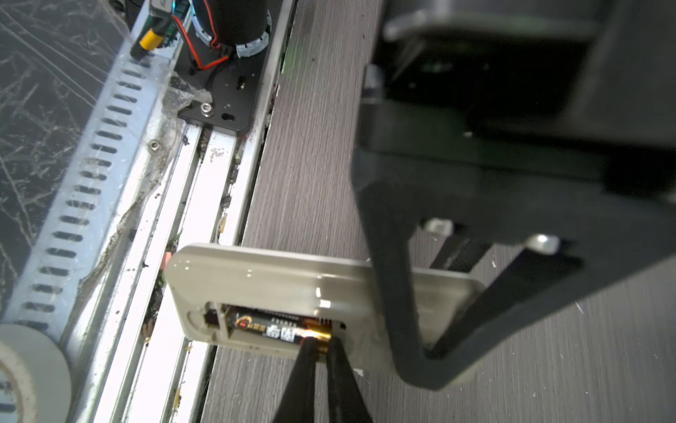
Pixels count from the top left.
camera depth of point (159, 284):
7.2 in
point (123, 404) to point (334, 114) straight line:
11.0 in
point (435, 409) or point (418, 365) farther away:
Point (435, 409)
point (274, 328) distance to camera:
3.8 in
